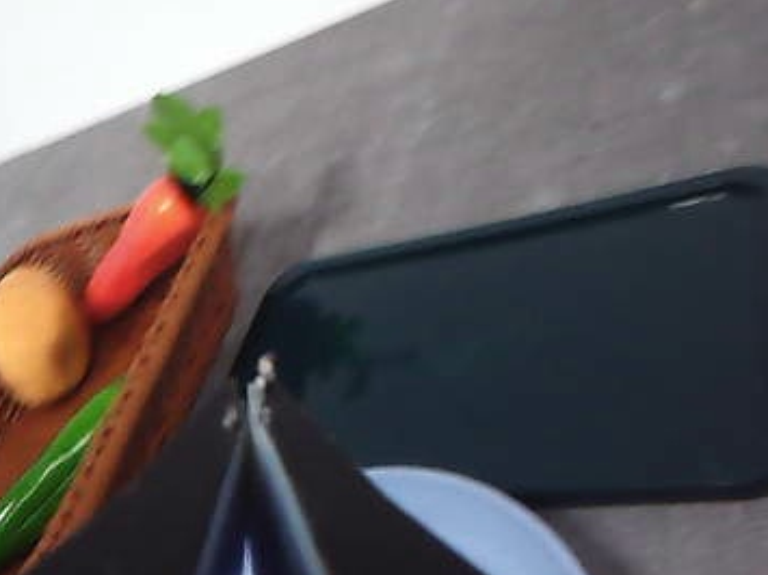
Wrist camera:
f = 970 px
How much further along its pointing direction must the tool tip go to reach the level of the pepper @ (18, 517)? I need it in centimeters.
~27.3 cm
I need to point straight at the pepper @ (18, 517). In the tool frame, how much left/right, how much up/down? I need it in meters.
left by 0.108 m, down by 0.226 m
